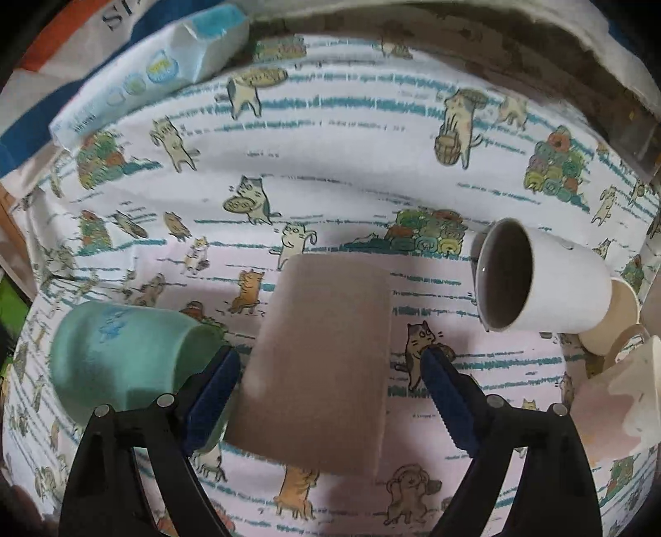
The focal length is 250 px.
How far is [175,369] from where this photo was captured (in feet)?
0.29

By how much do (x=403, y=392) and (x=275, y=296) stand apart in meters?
0.10

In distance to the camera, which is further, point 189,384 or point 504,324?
point 504,324

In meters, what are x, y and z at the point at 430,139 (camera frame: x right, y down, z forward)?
(0.062, -0.086, 0.131)

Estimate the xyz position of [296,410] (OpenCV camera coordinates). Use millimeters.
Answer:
(-13, 48, 84)

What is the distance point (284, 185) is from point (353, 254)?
0.271ft

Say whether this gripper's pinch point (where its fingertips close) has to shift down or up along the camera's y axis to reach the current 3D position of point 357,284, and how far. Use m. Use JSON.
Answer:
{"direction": "up", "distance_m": 0.034}

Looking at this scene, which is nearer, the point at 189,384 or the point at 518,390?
the point at 189,384

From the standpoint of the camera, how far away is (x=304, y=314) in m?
0.11

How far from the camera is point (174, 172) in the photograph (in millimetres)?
162

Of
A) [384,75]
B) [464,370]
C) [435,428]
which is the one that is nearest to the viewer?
[384,75]

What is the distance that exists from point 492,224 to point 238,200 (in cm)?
20.7

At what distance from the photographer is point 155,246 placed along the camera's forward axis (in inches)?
9.08

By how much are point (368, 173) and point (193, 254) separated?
17.9 centimetres

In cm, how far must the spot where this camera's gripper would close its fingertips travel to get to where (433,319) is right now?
9.0

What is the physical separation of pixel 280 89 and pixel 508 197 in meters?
0.17

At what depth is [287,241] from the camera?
0.22 metres

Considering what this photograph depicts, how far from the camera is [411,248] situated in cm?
21.7

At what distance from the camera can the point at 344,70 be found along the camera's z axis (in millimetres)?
109

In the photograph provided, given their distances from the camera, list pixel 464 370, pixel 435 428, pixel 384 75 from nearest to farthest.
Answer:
pixel 384 75, pixel 435 428, pixel 464 370

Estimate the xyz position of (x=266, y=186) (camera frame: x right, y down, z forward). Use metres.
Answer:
(-0.048, -0.069, 0.177)

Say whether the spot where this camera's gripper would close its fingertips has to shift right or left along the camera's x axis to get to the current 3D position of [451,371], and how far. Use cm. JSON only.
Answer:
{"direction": "right", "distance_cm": 4.5}

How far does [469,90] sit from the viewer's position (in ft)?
0.34

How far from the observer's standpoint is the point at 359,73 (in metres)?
0.11

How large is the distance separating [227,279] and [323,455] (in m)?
0.17

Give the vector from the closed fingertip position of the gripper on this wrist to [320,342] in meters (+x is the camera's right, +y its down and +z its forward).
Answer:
(-0.005, -0.010, -0.027)

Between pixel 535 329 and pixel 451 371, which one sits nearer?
pixel 451 371
